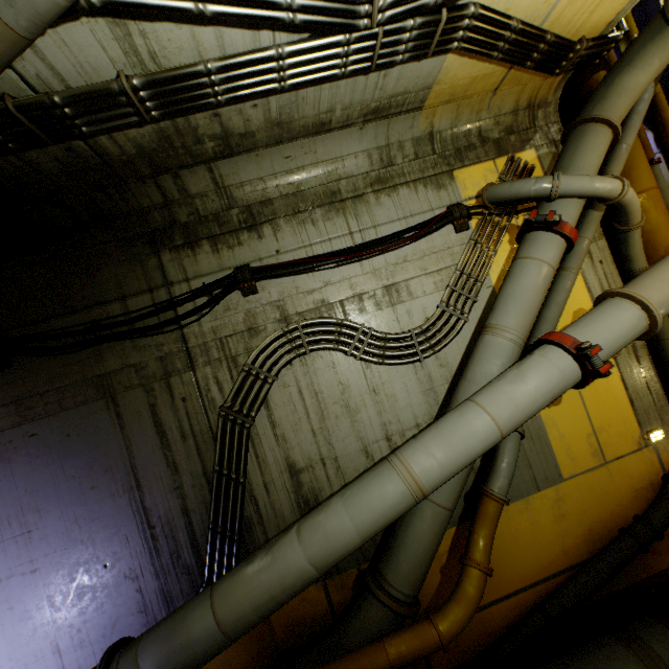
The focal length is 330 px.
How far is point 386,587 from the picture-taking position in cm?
349

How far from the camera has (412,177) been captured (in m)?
4.66

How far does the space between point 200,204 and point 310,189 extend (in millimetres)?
1453

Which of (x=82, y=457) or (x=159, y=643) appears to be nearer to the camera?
(x=159, y=643)

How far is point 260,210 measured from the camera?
4.41m

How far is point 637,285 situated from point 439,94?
317cm

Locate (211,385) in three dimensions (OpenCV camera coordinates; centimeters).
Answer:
(-153, 63, 416)

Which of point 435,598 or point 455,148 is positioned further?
point 455,148

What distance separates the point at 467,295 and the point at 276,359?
2.66 m

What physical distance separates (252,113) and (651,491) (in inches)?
272

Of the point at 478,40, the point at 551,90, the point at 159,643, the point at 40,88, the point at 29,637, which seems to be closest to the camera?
the point at 40,88

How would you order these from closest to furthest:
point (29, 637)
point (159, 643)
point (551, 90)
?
point (159, 643)
point (29, 637)
point (551, 90)

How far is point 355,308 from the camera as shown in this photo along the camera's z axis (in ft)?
14.5

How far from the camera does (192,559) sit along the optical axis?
396cm

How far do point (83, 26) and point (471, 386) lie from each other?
4.47 metres

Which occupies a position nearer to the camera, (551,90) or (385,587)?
(385,587)

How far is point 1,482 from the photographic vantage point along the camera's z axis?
3.85 m

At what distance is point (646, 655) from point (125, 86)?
6.98 metres

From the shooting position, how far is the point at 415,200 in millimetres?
4629

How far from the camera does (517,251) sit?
417cm

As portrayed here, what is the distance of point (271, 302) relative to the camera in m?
4.32

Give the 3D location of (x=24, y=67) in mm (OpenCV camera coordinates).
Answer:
(-2208, -1903, 2383)

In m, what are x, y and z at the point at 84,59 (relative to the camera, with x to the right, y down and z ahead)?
(-1.84, -2.02, 2.46)
